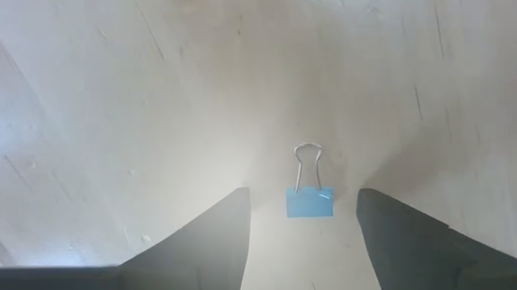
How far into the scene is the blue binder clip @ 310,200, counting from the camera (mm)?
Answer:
Approx. 106mm
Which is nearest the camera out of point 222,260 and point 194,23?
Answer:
Point 222,260
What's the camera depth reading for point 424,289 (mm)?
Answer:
Approx. 66mm
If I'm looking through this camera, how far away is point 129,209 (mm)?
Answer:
Approx. 115mm
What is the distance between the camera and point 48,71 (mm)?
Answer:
Approx. 100mm
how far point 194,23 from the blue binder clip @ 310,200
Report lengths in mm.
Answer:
Approx. 65mm
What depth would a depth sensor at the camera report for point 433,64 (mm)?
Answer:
Approx. 92mm
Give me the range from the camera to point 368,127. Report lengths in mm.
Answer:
Approx. 100mm
